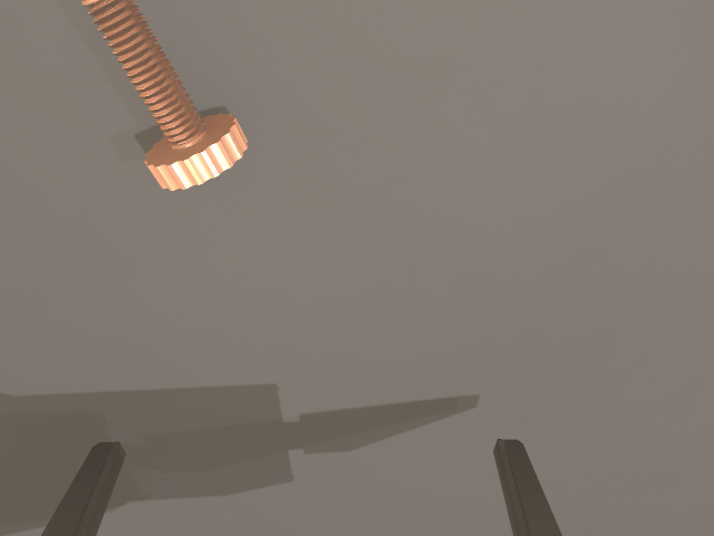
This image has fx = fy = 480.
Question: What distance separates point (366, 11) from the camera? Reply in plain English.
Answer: Relative to the camera, point (366, 11) sits at a depth of 0.067 m.

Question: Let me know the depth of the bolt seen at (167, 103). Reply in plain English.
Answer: From the lens, the bolt seen at (167, 103) is about 0.064 m away.

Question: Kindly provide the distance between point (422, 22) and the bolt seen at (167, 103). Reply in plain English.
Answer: The direct distance between point (422, 22) and the bolt seen at (167, 103) works out to 0.037 m.

